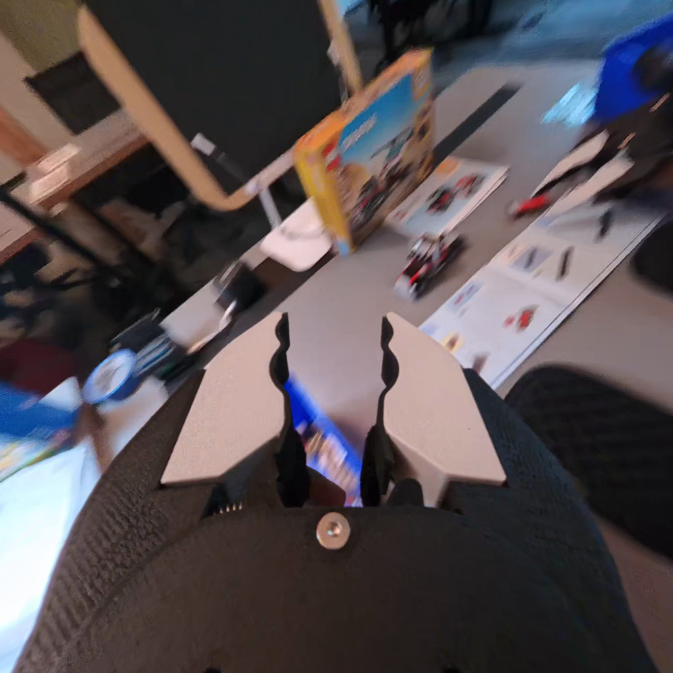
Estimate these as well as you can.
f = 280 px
(1) How long would a straight line from the spot at 394,426 to the spot at 338,38 be? [inches]
Solution: 23.7 inches
(2) Which one is more distant from the lens: the spot at 399,22 or the spot at 148,381?
Solution: the spot at 399,22
(3) From the spot at 148,381, how far is the spot at 182,229? [inches]
Solution: 81.6 inches
(4) Checking: how far is the spot at 315,274 from my camera right now? [inches]
Solution: 20.7 inches
(5) Depth check: which is nearer the camera, the spot at 476,237 or the spot at 182,229?
Solution: the spot at 476,237
